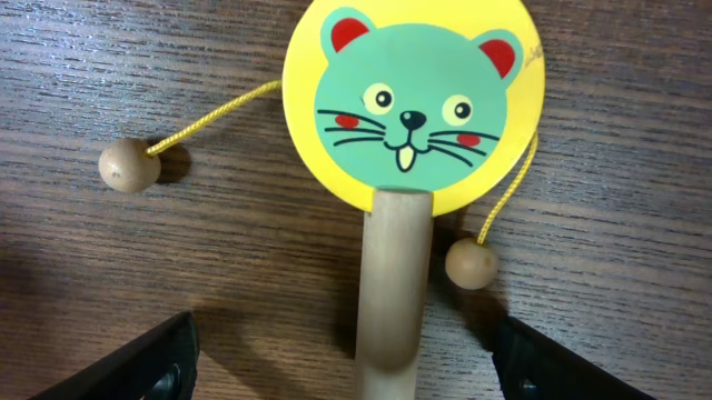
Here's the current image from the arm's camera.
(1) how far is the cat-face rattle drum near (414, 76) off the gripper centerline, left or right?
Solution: 0.012 m right
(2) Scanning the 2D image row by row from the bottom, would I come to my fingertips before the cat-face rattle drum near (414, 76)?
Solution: yes
